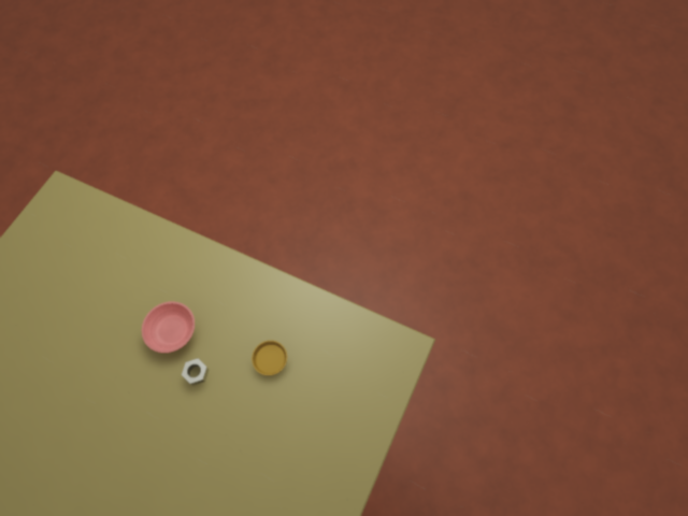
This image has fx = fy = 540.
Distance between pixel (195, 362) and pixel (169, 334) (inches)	2.7 inches
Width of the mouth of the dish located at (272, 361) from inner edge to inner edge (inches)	2.0 inches
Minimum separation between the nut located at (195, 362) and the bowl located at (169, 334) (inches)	0.9 inches
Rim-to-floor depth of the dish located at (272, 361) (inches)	0.3 inches
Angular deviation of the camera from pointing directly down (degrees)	25°
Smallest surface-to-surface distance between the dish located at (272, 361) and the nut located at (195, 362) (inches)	2.6 inches
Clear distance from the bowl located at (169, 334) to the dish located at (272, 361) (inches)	3.7 inches
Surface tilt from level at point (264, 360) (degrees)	0°
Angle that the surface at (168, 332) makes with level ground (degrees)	0°
